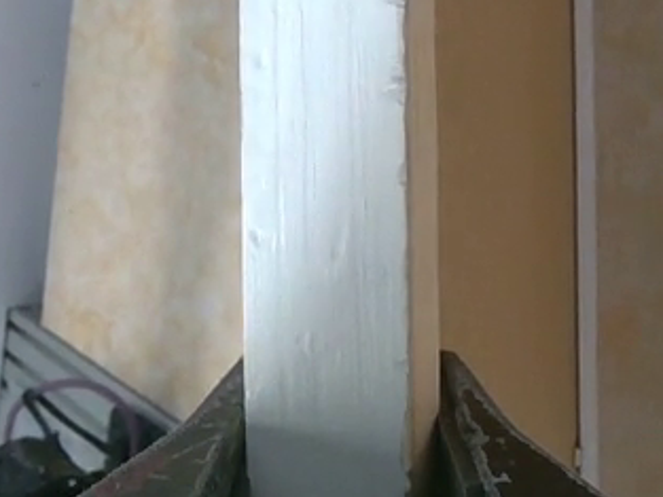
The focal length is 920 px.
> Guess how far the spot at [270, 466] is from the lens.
9.5 cm
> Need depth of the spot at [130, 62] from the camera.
71.4 cm
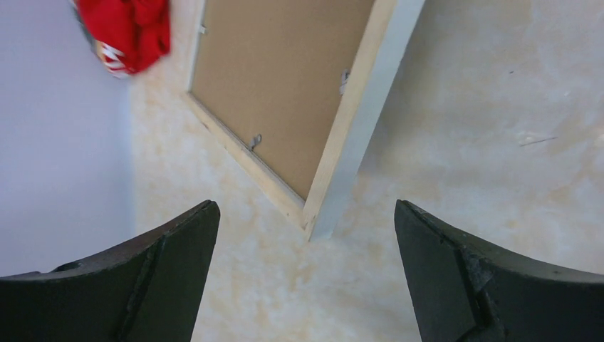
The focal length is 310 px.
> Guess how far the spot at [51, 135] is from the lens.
53.8 cm
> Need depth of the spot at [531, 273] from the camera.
6.7 cm
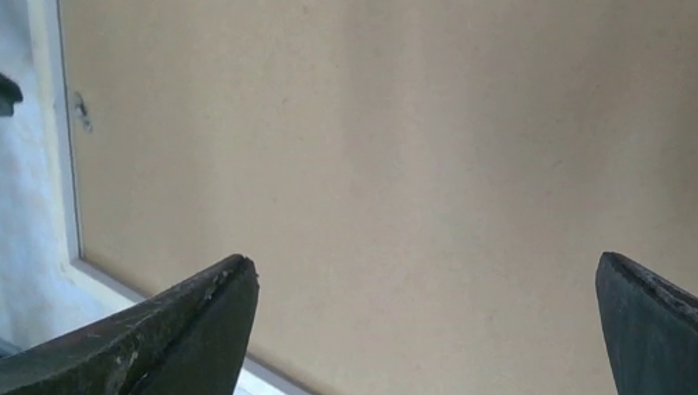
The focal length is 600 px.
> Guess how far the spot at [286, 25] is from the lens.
27.2 cm
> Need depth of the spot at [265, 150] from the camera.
30.2 cm
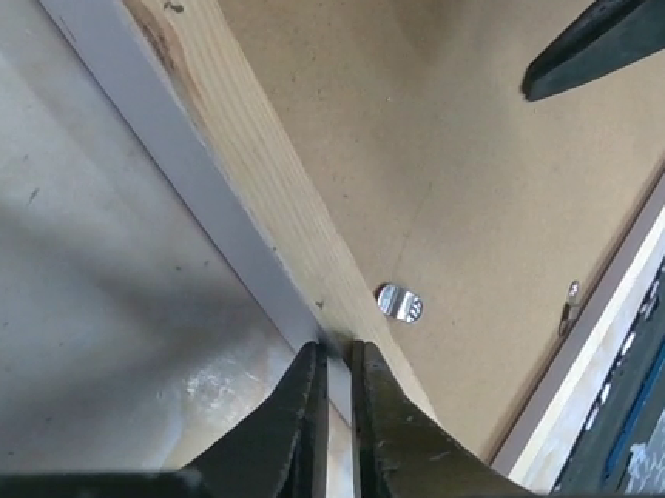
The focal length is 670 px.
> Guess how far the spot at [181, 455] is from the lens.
8.4 cm
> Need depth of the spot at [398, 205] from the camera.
17.4 cm
